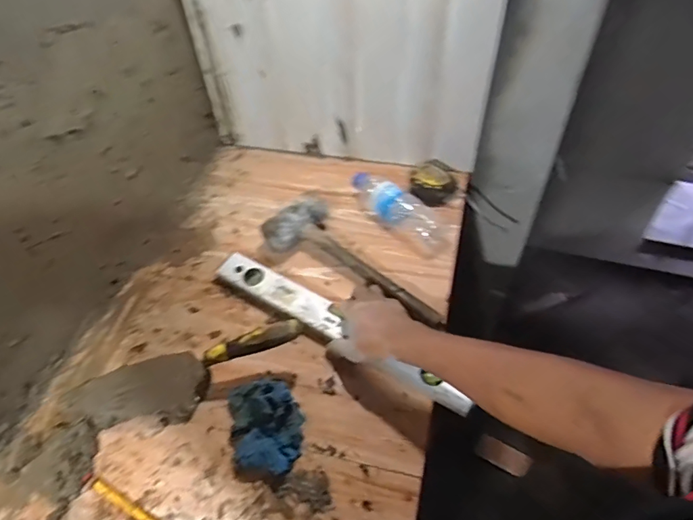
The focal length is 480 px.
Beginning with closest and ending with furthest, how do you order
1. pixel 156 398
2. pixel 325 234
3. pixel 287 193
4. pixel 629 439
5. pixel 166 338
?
1. pixel 629 439
2. pixel 156 398
3. pixel 166 338
4. pixel 325 234
5. pixel 287 193

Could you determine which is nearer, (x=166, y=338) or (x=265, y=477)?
(x=265, y=477)

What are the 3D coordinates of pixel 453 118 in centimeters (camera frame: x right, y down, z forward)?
(20.4, -26.9, 90.6)

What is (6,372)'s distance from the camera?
2.088 ft

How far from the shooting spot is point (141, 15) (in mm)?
797

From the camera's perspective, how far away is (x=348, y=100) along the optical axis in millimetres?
947

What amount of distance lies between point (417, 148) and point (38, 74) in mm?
650

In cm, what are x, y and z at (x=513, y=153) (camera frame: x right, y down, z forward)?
(34.1, -21.8, 97.6)

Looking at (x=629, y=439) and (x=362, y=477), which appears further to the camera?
(x=362, y=477)

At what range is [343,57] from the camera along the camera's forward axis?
871 mm

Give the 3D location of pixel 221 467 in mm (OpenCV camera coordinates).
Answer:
(-159, 265, 611)

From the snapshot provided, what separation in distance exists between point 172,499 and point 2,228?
0.402m

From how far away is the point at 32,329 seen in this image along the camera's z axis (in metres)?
0.655

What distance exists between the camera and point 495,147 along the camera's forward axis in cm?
98.0

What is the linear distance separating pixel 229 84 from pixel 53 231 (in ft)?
1.567

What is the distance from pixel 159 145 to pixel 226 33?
0.244m

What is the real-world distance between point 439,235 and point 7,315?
652mm

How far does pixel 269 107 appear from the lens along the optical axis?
3.285ft

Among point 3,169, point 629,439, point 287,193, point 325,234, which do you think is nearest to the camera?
point 629,439

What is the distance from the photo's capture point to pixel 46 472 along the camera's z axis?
618mm

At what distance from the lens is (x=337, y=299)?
787 mm

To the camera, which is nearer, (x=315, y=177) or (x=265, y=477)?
(x=265, y=477)

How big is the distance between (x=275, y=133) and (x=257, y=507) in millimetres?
749
